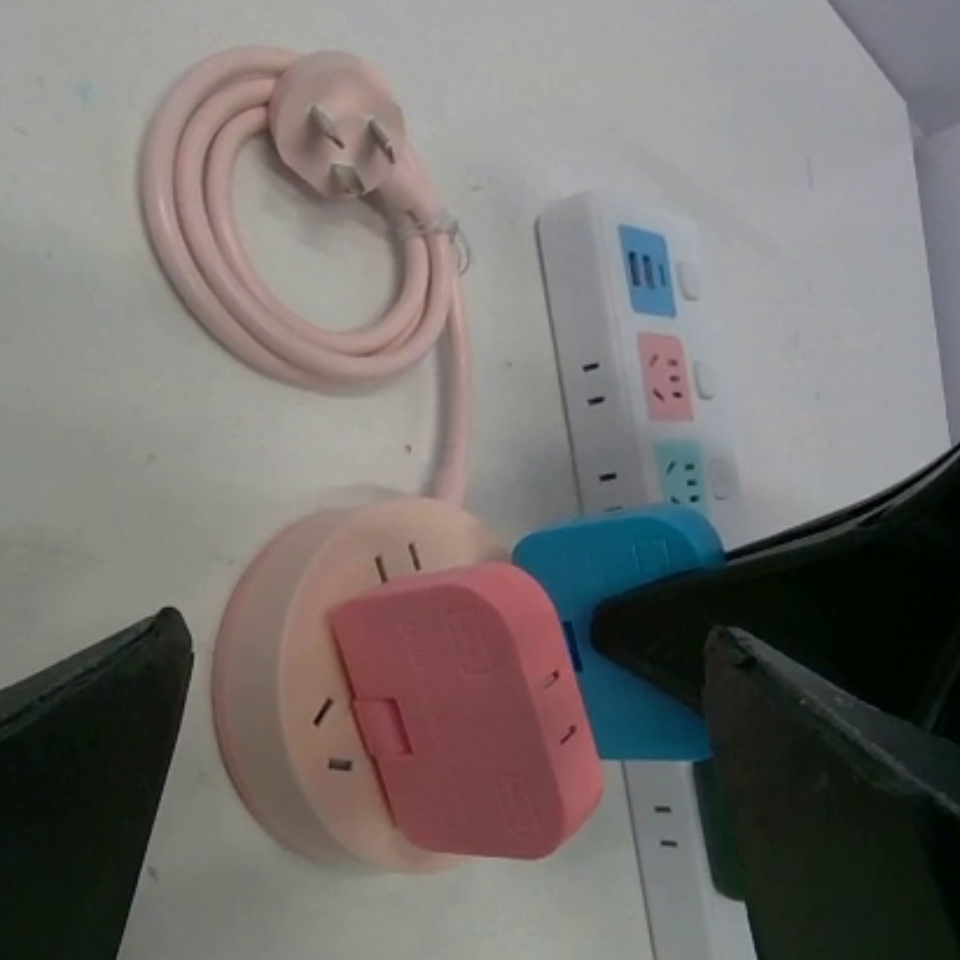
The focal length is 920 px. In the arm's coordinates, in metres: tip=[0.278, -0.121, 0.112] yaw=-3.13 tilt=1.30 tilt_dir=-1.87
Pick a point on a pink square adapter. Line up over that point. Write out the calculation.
Pink square adapter: pixel (470, 715)
Spot straight below the gripper: (137, 684)
Error right in the image ≈ 0.042 m
Error up in the image ≈ -0.007 m
Image right, in the arm's axes = (cos(yaw), sin(yaw)) = (cos(-3.13), sin(-3.13)) = (-1.000, -0.012)
Image up, in the arm's axes = (-sin(yaw), cos(yaw)) = (0.012, -1.000)
Move = error right * image right + error up * image up = 0.042 * (-1.000, -0.012) + (-0.007) * (0.012, -1.000) = (-0.042, 0.006) m
Target = tip + move = (0.278, -0.121) + (-0.042, 0.006) = (0.236, -0.115) m
Length of the move = sqrt((-0.042)^2 + 0.006^2) = 0.042 m
Lined up before moving (within 0.02 m)? 0.042 >= 0.02, so no
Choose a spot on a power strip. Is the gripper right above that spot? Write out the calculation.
Power strip: pixel (627, 276)
Spot straight below the gripper: (137, 684)
Error right in the image ≈ 0.157 m
Error up in the image ≈ 0.165 m
Image right, in the arm's axes = (cos(yaw), sin(yaw)) = (cos(-3.13), sin(-3.13)) = (-1.000, -0.012)
Image up, in the arm's axes = (-sin(yaw), cos(yaw)) = (0.012, -1.000)
Move = error right * image right + error up * image up = 0.157 * (-1.000, -0.012) + 0.165 * (0.012, -1.000) = (-0.155, -0.167) m
Target = tip + move = (0.278, -0.121) + (-0.155, -0.167) = (0.123, -0.288) m
Length of the move = sqrt((-0.155)^2 + (-0.167)^2) = 0.228 m
Lined up (within 0.02 m)? 0.228 >= 0.02, so no
